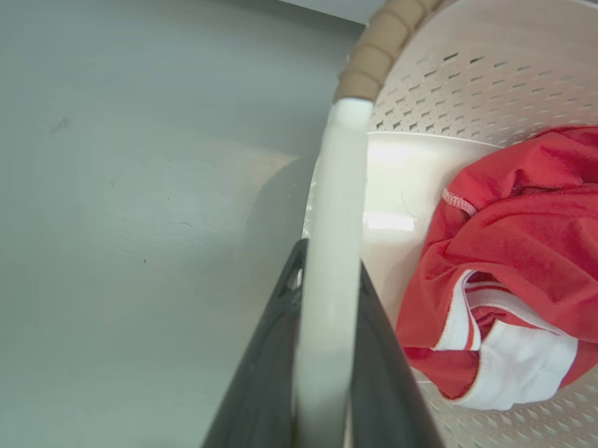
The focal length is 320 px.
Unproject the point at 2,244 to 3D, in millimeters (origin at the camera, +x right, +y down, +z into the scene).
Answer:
(-173, 12, 193)

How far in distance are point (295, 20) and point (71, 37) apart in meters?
0.134

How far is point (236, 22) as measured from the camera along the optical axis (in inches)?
8.20

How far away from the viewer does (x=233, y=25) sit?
20.8 centimetres

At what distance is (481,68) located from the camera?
143mm

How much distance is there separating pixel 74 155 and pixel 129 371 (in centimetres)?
13.8

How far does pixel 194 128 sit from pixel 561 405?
0.306m

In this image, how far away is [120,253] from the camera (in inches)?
8.00

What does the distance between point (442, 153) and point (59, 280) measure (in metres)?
0.254

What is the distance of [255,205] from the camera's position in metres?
0.214

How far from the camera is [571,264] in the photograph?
0.492 ft

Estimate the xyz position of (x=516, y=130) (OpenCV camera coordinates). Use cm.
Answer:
(13.8, -5.9, 19.5)

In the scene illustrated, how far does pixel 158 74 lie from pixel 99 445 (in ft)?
0.786

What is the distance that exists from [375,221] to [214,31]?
6.16 inches

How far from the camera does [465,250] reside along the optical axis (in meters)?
0.182

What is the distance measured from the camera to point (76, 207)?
198 millimetres

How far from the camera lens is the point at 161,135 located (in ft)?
0.666

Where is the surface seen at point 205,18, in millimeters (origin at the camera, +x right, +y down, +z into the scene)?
(-58, -128, 206)
